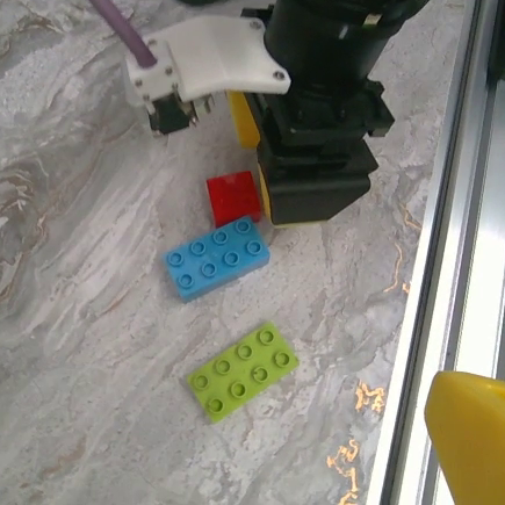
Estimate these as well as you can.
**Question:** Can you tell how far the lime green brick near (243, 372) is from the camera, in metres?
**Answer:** About 0.28 m from the camera.

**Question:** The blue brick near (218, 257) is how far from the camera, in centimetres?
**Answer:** Approximately 29 cm.

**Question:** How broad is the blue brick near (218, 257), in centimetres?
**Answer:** About 3 cm, judging by the image.

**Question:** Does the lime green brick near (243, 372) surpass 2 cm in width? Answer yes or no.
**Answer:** Yes.

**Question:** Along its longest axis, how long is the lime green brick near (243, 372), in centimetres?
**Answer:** About 6 cm, I think.

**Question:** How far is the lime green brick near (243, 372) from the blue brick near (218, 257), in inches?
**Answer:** roughly 3 in

